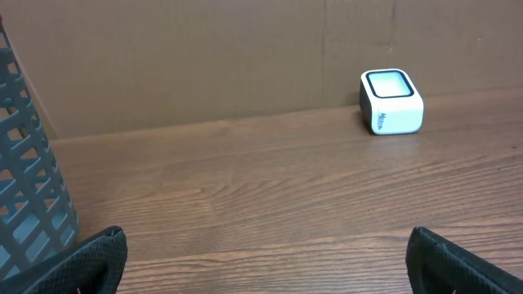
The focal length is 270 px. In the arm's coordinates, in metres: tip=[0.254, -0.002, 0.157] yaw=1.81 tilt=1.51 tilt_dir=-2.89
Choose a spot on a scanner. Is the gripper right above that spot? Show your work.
Scanner: pixel (392, 103)
Going straight down, the gripper lands: below the picture
Error right in the picture ≈ 0.217 m
Error up in the picture ≈ 0.373 m
Picture right, in the arm's axes = (cos(yaw), sin(yaw)) = (cos(1.81), sin(1.81)) = (-0.237, 0.972)
Picture up, in the arm's axes = (-sin(yaw), cos(yaw)) = (-0.972, -0.237)
Move = error right * picture right + error up * picture up = 0.217 * (-0.237, 0.972) + 0.373 * (-0.972, -0.237) = (-0.414, 0.123) m
Goal = tip + move = (0.254, -0.002) + (-0.414, 0.123) = (-0.160, 0.121) m
Distance to move = sqrt((-0.414)^2 + 0.123^2) = 0.432 m
Lined up (within 0.02 m)? 0.432 >= 0.02, so no
